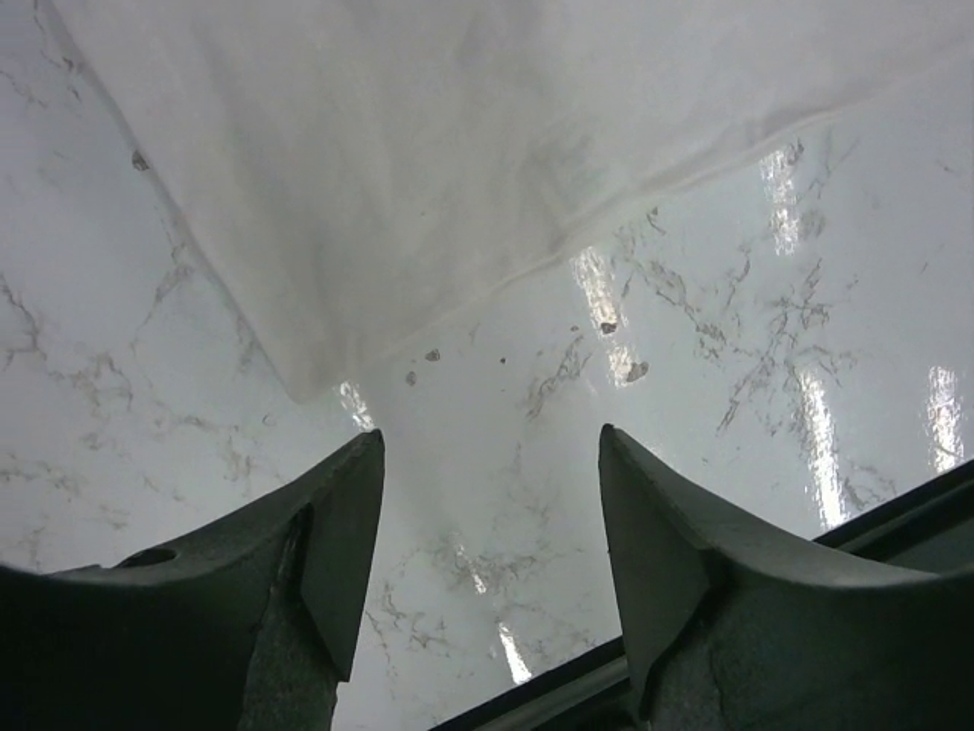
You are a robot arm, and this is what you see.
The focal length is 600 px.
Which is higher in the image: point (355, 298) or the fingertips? In the image, point (355, 298) appears higher than the fingertips.
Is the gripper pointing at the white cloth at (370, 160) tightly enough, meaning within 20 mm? No
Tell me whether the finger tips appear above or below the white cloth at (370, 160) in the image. In the image, the finger tips are below the white cloth at (370, 160).
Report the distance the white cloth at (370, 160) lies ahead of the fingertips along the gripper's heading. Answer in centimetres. 9.6 cm from the fingertips.
